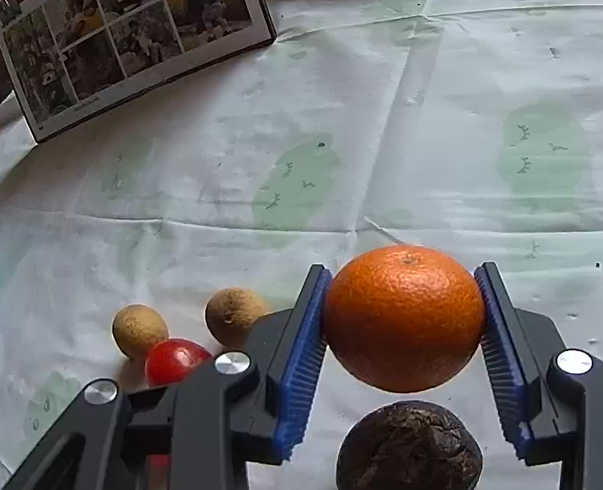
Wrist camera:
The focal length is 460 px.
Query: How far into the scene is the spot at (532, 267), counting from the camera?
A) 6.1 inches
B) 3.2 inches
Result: A
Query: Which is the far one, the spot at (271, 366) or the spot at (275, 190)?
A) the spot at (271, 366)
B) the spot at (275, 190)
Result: B
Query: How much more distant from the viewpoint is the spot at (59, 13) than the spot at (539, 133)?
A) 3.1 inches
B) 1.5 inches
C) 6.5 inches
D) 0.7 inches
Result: C
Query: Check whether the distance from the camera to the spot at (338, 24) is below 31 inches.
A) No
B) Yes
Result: B
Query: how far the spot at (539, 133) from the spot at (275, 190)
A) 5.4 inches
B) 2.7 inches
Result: A
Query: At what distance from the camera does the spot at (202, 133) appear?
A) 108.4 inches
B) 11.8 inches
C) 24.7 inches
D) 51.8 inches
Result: B
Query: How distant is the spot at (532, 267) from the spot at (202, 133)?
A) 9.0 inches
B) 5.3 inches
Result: A
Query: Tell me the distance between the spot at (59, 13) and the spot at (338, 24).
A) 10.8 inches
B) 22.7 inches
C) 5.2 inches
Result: A
